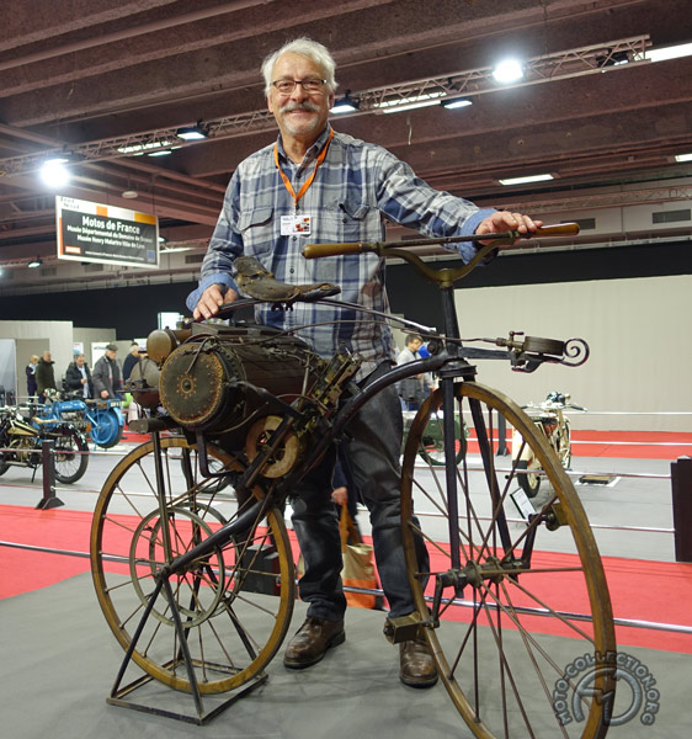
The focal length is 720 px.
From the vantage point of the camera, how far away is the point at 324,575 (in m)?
2.09

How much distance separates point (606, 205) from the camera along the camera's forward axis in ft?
38.0

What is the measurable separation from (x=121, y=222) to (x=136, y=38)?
3917 mm

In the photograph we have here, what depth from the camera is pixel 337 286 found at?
6.33 ft

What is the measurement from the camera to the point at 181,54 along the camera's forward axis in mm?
6457

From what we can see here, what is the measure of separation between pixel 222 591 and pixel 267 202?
1078mm

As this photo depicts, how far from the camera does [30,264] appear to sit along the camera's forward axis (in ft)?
56.4

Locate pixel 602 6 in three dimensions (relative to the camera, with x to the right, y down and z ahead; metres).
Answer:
(1.87, -2.64, 5.26)

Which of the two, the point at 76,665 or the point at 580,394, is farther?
the point at 580,394

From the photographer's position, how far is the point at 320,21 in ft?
19.1

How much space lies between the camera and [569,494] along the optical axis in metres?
1.34

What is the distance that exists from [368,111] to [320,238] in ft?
17.2

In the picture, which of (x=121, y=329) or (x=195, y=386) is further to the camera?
(x=121, y=329)

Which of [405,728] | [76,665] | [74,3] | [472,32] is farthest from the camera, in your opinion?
[472,32]

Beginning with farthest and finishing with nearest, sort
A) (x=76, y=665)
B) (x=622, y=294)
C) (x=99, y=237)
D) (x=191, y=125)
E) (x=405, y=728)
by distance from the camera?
(x=622, y=294), (x=99, y=237), (x=191, y=125), (x=76, y=665), (x=405, y=728)

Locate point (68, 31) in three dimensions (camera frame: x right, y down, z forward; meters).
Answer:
(-2.13, -2.60, 5.54)

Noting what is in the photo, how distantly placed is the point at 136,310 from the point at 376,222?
19076 mm

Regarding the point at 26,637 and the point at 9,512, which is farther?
the point at 9,512

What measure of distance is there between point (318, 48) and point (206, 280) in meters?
0.71

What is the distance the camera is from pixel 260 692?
1850 millimetres

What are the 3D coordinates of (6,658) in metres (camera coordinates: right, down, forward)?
(-1.01, 0.86, 2.15)

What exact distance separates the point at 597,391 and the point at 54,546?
31.0 feet

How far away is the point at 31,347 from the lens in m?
16.2
